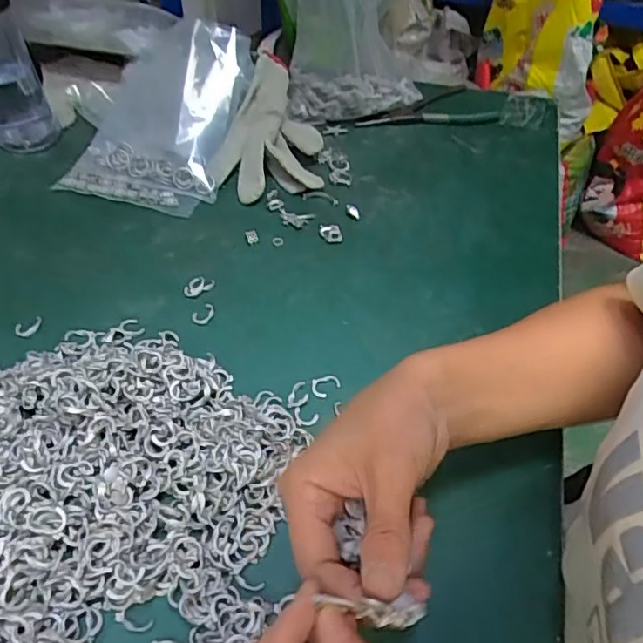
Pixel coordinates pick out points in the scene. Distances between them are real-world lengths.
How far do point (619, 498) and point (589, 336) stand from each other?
146 millimetres

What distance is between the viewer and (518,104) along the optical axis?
0.716 metres

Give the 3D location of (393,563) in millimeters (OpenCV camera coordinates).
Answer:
(27, 92, 218)

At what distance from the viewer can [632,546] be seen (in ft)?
0.674

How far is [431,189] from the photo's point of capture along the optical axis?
0.599m

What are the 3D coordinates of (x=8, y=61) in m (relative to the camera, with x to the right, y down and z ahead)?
(-0.320, -0.266, 0.584)

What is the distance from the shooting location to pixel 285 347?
45.2 centimetres

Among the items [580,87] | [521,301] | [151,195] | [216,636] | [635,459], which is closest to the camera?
[635,459]

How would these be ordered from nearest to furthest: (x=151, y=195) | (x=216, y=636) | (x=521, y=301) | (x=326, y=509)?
(x=326, y=509), (x=216, y=636), (x=521, y=301), (x=151, y=195)

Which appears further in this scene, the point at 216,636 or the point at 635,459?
the point at 216,636

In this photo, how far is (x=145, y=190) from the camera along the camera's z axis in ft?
1.897

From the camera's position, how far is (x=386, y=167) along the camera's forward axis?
62.0cm

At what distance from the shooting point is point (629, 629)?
198 mm

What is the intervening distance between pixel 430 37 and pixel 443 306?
1187mm

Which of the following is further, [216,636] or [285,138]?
[285,138]

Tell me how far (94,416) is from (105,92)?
47.7cm

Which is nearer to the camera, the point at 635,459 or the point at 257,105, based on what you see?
the point at 635,459

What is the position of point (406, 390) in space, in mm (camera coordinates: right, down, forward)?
(39, 32, 263)

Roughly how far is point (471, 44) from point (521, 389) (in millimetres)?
1514

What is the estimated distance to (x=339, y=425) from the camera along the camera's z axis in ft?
0.863

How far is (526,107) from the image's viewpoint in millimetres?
715

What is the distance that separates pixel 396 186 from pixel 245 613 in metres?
0.434

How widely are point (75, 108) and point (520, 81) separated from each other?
1156 millimetres
